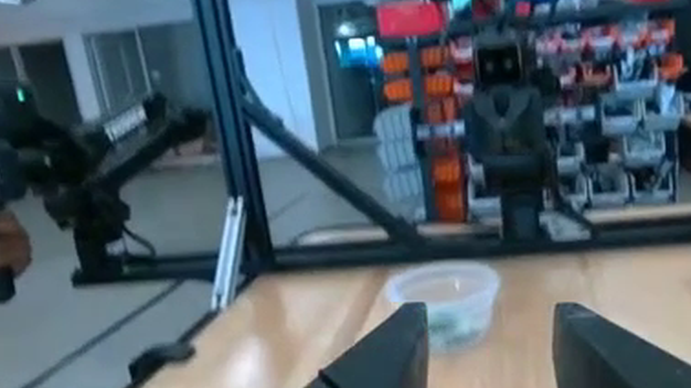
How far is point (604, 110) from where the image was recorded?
2.093 m

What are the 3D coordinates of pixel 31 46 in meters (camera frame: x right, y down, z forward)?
(-2.621, -1.237, 5.500)

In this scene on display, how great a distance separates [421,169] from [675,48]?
45.16 inches

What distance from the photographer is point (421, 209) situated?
2721 millimetres

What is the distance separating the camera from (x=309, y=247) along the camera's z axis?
0.837 meters

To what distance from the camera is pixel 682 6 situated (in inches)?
75.79

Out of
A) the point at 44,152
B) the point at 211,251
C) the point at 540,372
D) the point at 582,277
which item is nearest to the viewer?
the point at 540,372

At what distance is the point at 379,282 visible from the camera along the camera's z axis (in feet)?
2.349

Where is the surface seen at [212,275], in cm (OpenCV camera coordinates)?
(-17.5, 11.1, 83.0)

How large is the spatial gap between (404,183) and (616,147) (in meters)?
0.965

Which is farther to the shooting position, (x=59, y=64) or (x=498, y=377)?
(x=59, y=64)

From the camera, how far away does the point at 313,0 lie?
5403mm

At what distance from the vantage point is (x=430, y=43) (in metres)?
2.490

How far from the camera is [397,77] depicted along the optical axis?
2.642m

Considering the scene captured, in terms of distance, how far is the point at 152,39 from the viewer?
546.3cm

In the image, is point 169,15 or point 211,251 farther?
point 169,15

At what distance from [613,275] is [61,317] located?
11.100ft

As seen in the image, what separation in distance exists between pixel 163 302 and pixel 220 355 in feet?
9.635

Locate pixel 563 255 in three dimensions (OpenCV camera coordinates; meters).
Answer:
(0.271, 0.076, 0.703)

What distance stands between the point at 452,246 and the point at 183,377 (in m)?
0.351

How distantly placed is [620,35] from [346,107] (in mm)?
3604

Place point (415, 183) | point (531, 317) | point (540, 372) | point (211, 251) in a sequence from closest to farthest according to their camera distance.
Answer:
point (540, 372), point (531, 317), point (211, 251), point (415, 183)

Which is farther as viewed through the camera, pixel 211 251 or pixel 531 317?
pixel 211 251
